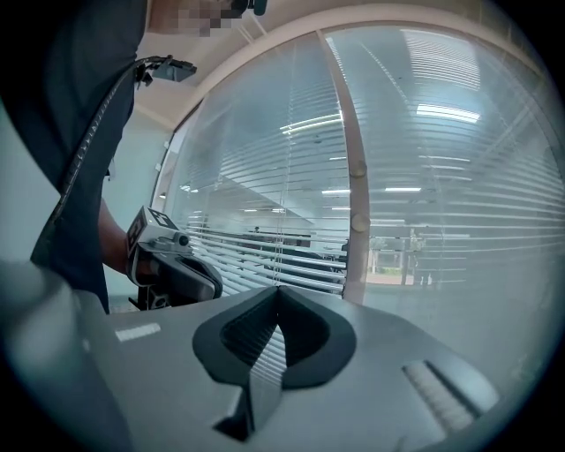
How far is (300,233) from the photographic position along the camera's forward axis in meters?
0.28

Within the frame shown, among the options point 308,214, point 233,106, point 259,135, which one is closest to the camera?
point 308,214

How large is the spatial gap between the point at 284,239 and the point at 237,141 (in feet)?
1.39

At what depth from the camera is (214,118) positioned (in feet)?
2.08

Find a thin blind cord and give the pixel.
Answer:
(281, 230)

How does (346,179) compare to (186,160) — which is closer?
(346,179)

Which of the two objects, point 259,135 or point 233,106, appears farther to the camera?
point 233,106

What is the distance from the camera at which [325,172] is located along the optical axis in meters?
0.27

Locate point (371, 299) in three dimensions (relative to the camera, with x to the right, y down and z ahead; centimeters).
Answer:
(15.2, 13.0, 18.1)

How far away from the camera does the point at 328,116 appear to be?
0.28 metres

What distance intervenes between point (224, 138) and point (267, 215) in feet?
1.50

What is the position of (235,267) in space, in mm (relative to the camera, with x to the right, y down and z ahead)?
(-127, 124, 353)

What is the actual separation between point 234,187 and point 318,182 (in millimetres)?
268

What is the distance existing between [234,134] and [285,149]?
0.987ft

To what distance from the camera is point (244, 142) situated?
1.414ft

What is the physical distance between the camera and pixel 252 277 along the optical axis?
318 millimetres

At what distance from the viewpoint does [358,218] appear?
0.671 feet

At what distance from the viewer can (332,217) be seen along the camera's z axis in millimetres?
247
